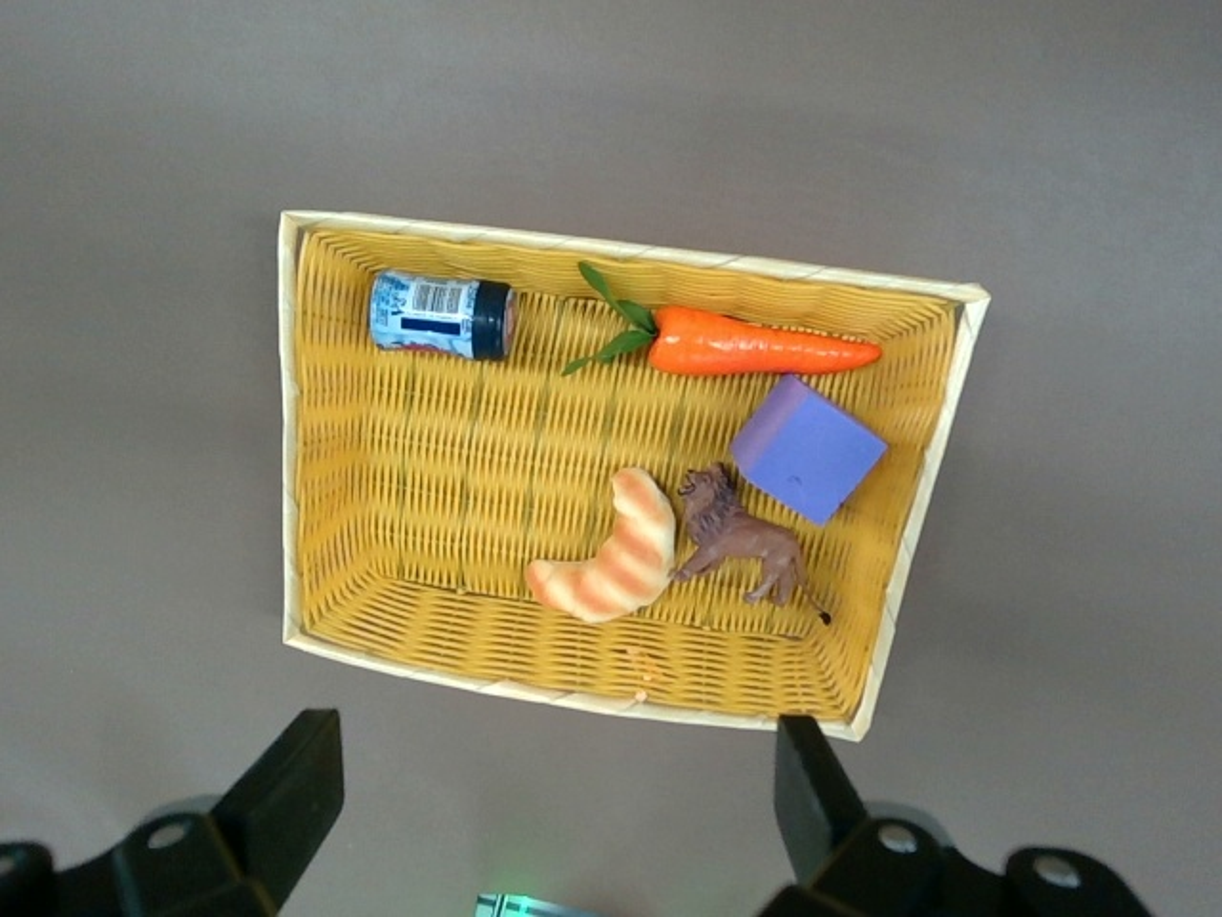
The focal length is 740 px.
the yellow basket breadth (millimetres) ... 378
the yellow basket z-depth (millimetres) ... 507
